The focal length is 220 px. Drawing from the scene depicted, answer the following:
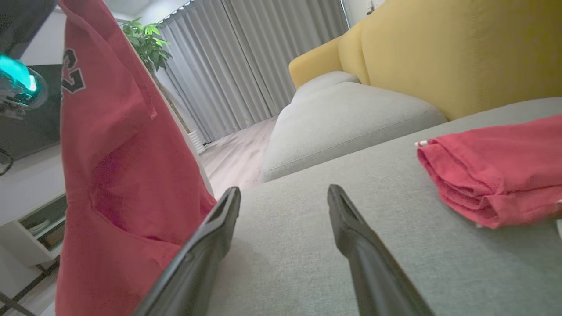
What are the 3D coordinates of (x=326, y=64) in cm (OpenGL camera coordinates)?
(52.5, 132.8, -255.8)

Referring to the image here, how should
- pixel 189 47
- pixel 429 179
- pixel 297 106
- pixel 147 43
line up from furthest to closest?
1. pixel 189 47
2. pixel 147 43
3. pixel 297 106
4. pixel 429 179

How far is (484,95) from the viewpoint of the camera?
1.566 feet

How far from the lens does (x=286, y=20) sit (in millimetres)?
3096

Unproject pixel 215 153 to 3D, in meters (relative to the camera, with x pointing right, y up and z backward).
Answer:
(-0.930, 0.315, -3.027)

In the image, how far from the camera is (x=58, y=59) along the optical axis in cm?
207.7

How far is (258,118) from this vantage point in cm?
379.2

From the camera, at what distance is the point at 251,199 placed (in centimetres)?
42.4

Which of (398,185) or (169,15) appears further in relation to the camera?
(169,15)

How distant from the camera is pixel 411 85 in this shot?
2.555 feet

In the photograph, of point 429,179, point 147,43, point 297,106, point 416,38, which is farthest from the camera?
point 147,43

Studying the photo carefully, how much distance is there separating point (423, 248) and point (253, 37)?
12.424ft

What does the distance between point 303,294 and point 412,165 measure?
9.23 inches

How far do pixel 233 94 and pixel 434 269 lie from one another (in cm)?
390.9

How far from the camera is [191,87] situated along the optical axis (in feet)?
12.198

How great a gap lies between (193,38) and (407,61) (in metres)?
3.658

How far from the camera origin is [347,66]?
2.013 metres

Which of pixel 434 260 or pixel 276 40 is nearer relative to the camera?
pixel 434 260

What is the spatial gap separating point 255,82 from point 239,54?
47.7 cm

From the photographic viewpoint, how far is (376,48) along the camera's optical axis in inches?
42.43

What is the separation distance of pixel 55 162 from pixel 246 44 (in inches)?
110.63

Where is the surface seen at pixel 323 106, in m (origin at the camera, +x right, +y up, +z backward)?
(0.185, 0.306, -0.950)

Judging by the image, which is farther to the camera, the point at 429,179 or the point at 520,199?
the point at 429,179
